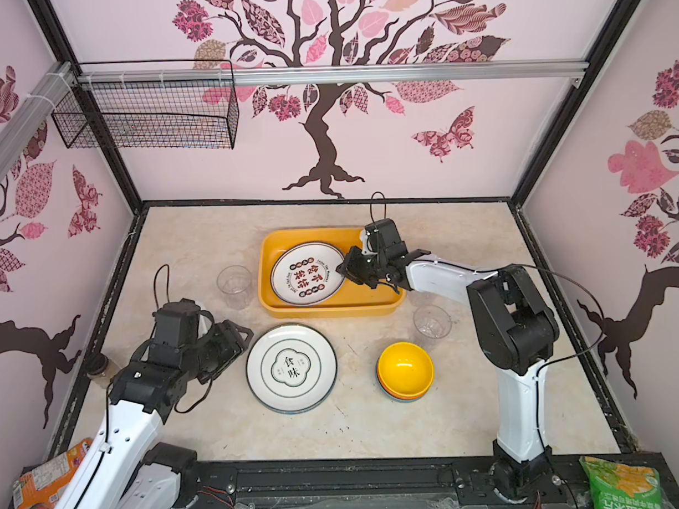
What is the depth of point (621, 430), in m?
0.860
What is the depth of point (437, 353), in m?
0.933
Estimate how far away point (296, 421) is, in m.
0.841
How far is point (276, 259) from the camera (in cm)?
107.0
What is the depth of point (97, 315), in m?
1.056
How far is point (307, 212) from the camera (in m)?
1.219
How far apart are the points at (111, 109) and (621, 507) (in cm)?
131.3
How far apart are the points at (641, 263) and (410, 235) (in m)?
0.519
